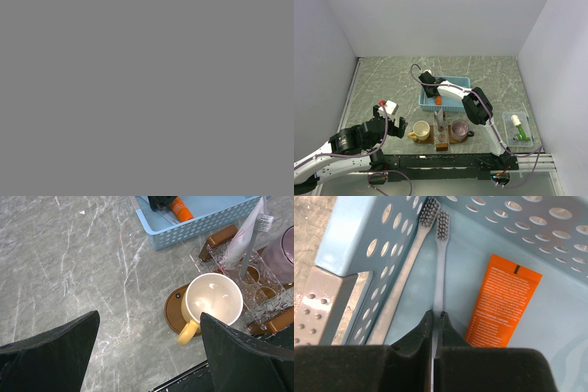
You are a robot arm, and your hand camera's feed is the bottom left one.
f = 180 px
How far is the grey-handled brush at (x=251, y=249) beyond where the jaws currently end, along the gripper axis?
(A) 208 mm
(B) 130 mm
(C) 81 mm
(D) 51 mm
B
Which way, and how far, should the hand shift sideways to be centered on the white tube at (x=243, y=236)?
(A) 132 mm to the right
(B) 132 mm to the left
A
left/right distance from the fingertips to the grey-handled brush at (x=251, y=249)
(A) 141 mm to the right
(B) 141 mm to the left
A
